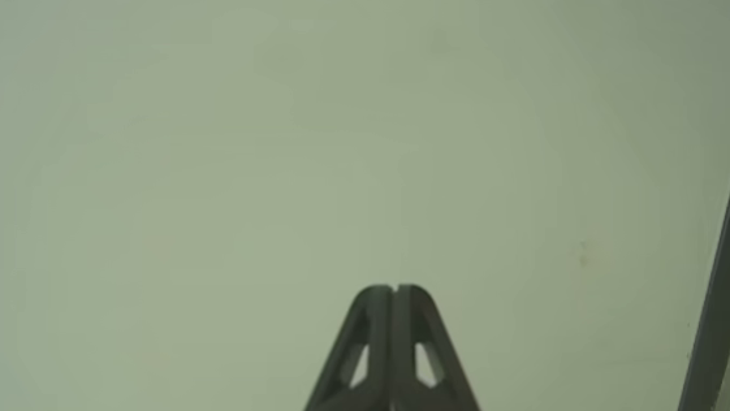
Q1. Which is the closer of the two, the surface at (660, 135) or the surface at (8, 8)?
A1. surface at (8, 8)

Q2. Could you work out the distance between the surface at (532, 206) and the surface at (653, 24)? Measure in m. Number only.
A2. 0.206

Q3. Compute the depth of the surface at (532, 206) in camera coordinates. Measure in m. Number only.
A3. 0.675

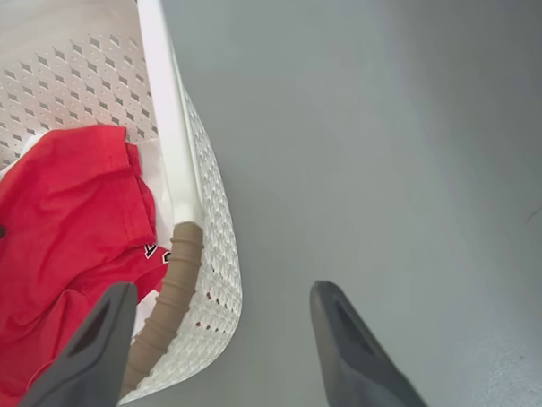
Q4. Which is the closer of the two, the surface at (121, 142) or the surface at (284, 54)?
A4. surface at (121, 142)

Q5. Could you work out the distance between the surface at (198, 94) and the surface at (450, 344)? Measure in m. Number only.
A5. 0.264

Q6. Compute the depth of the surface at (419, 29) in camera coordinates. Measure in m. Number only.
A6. 0.349

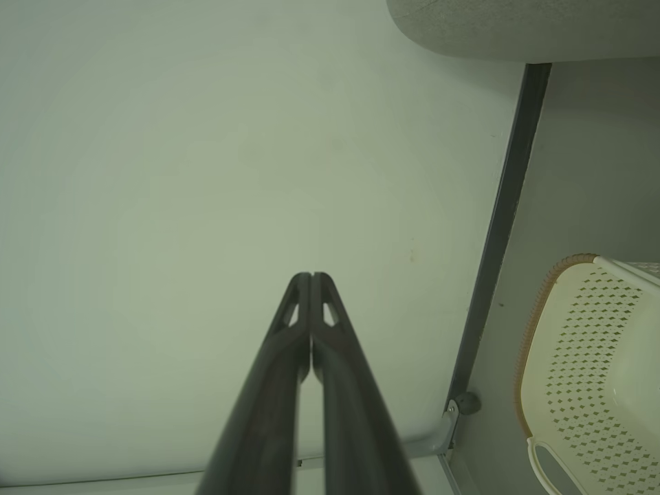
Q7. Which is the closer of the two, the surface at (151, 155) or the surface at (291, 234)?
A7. surface at (151, 155)

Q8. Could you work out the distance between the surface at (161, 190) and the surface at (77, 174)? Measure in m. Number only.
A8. 0.127

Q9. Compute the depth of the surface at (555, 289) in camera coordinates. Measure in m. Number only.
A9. 0.434

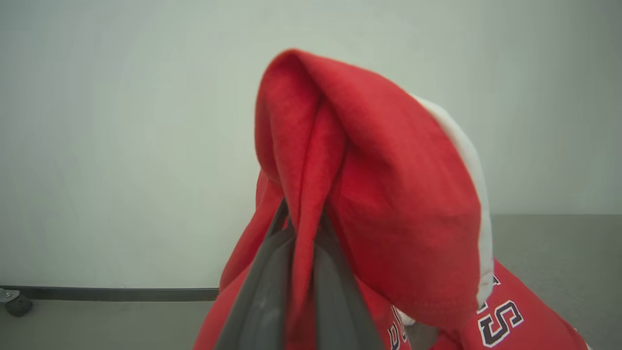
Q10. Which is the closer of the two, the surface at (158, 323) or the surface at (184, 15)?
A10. surface at (184, 15)

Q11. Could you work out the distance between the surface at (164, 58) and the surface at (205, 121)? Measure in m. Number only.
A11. 0.142

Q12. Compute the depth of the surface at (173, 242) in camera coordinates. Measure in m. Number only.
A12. 0.653

